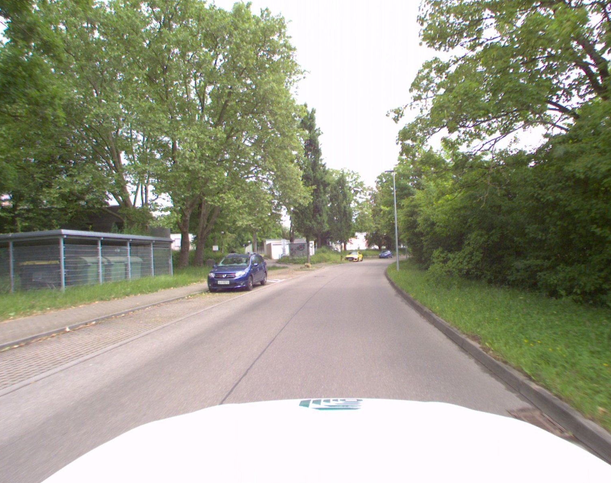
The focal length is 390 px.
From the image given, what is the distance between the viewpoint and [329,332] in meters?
7.51

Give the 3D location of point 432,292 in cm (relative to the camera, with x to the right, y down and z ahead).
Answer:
(360, 141, 1084)

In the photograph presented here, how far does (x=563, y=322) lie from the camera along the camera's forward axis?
5.97 m

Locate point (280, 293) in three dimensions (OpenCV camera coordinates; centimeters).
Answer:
(-93, 197, 1488)

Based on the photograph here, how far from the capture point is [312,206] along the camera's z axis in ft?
111

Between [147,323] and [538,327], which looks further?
[147,323]

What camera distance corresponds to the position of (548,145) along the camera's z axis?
7.44 metres

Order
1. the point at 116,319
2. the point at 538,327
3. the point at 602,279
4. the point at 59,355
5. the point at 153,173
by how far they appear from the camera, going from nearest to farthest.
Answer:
the point at 538,327
the point at 59,355
the point at 602,279
the point at 116,319
the point at 153,173

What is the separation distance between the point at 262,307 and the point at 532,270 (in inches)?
291

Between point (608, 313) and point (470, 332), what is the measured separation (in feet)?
9.55

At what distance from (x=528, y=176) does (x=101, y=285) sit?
14611mm

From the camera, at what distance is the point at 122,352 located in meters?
6.51

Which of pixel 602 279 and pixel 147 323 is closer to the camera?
pixel 602 279

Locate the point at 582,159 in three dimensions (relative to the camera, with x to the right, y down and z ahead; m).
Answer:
(5.15, -1.49, 7.02)

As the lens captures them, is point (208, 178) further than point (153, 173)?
Yes

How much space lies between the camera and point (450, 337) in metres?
6.81

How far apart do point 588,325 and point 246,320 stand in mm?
6660

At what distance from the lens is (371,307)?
10.8 meters

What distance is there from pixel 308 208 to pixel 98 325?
84.2 feet

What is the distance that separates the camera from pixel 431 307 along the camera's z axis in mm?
8970

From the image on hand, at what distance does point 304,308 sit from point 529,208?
6.29 m

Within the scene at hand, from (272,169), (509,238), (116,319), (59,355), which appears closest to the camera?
(59,355)

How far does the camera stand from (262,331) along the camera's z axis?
7.90 metres
